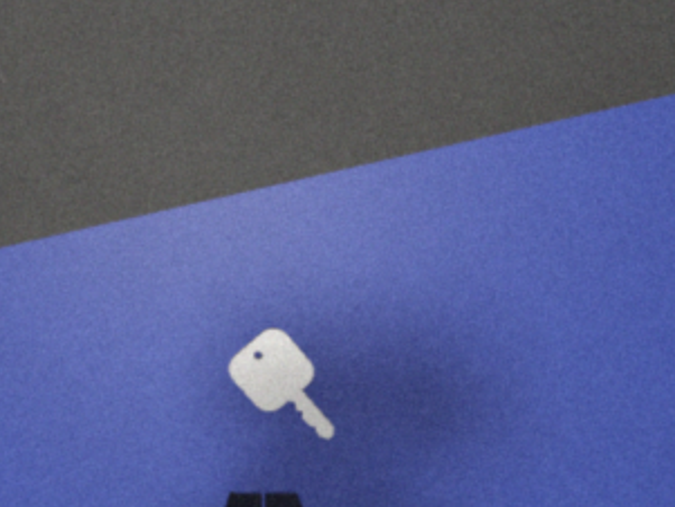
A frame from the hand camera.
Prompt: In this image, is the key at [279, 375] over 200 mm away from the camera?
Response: Yes.

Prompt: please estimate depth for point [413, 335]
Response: That's 260 mm.

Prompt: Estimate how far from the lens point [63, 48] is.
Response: Approximately 232 mm.

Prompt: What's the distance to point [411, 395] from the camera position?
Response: The camera is 262 mm from point [411, 395].

